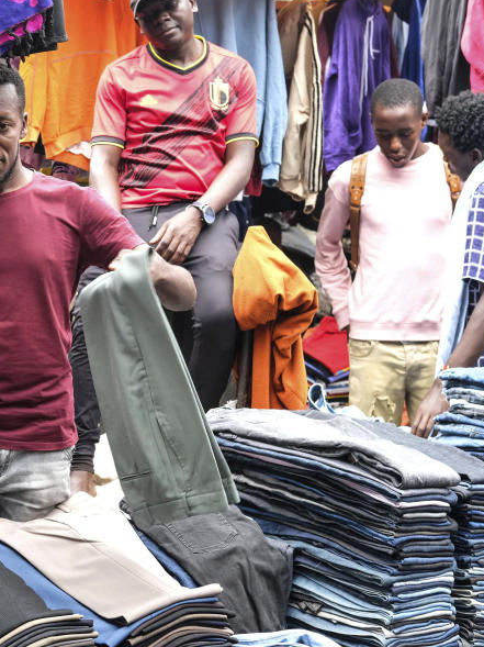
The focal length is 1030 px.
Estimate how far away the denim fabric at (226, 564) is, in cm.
219.9
